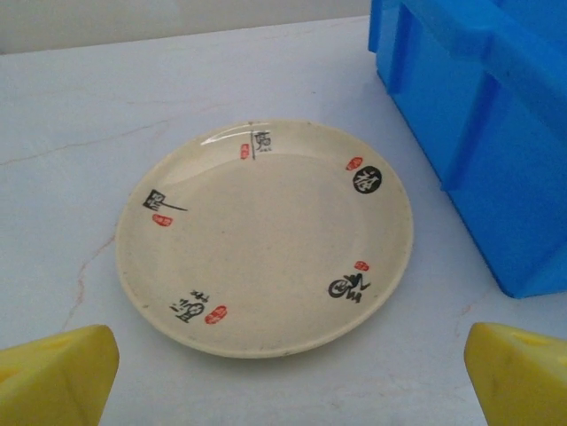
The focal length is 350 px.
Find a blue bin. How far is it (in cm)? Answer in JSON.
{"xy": [487, 124], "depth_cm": 14.3}
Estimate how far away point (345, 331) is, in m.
0.136
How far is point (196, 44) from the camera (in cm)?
34.9
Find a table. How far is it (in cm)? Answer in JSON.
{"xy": [89, 98], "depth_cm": 29.6}
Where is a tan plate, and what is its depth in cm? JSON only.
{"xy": [267, 234], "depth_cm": 19.1}
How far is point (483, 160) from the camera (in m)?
0.150
